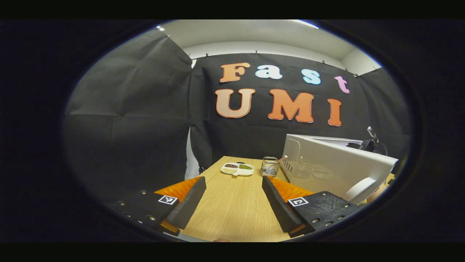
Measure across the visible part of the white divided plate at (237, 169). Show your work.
Physical size ≈ 17.4 cm
Opposite edges: (220, 168), (254, 169)
Apparent size = sqrt((254 - 220)^2 + (169 - 168)^2) = 34 px
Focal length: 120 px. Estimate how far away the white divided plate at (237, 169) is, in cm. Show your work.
Depth = focal length * physical size / apparent size = 120 * 17.4 / 34 = 61.4 cm
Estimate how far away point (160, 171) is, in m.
0.689
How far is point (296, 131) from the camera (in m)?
0.799
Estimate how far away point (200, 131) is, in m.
1.044
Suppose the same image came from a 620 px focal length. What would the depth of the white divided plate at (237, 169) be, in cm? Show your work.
Depth = focal length * physical size / apparent size = 620 * 17.4 / 34 = 317.3 cm
